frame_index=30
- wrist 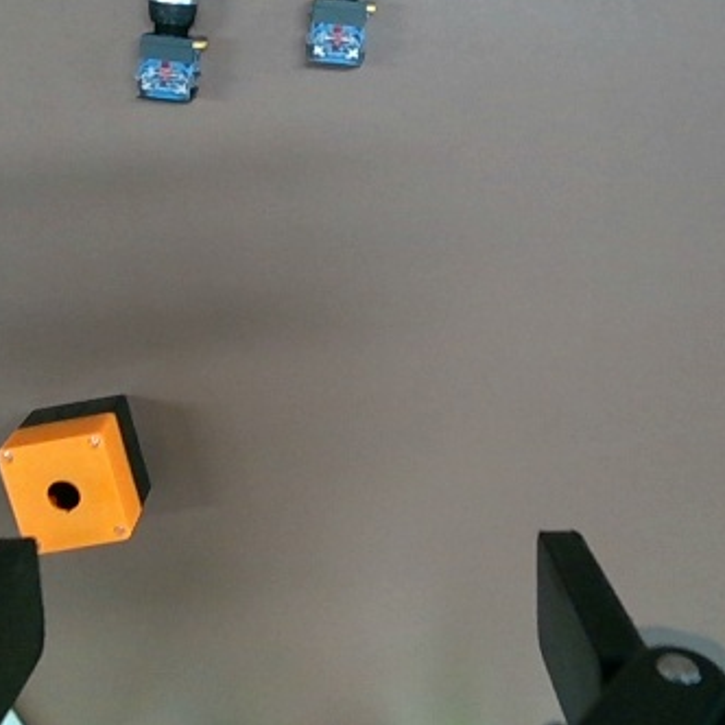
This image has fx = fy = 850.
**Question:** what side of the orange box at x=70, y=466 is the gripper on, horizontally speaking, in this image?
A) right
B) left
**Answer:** A

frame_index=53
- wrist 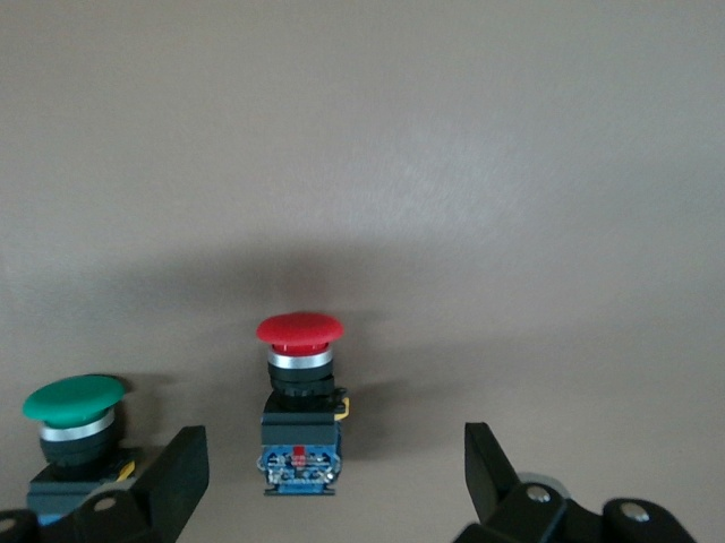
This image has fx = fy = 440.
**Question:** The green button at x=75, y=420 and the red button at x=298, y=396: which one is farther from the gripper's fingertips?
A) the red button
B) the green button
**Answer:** B

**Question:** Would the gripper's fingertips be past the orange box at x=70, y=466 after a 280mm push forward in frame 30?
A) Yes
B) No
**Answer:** B

